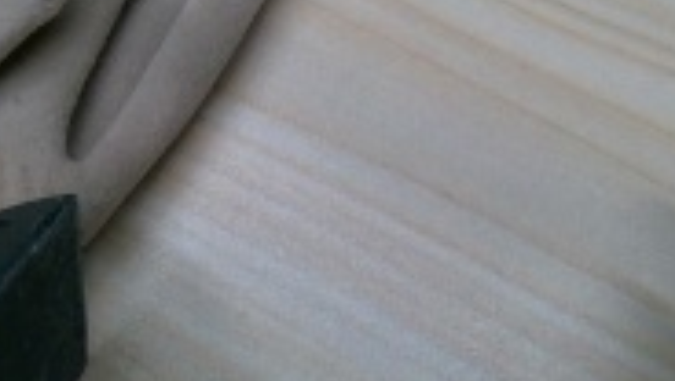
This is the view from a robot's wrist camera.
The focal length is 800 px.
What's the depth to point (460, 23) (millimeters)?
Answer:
133 mm
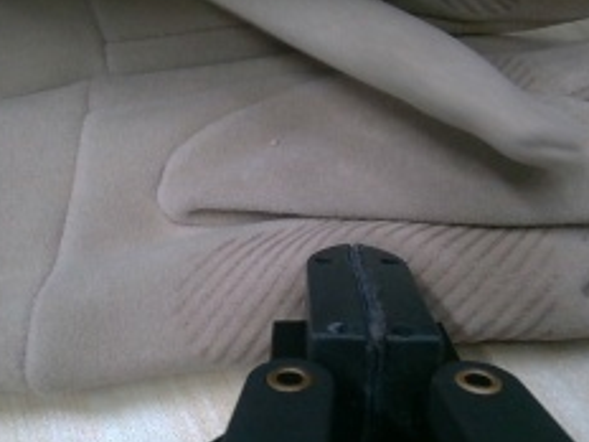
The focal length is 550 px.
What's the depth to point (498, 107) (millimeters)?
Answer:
97 mm
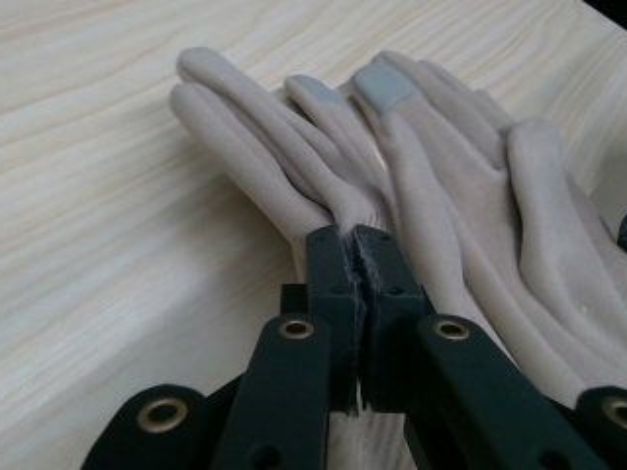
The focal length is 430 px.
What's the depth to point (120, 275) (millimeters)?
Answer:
134 mm
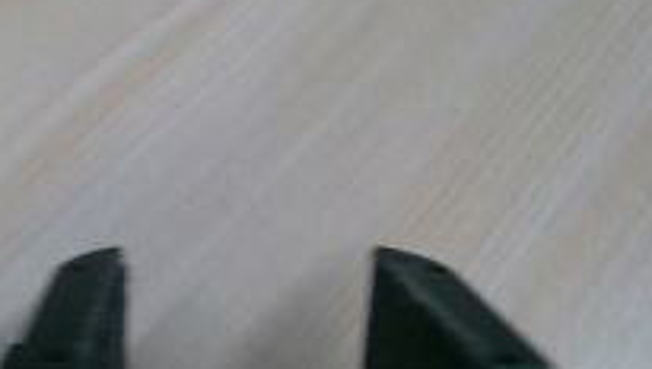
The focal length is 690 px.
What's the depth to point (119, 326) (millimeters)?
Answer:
88 mm
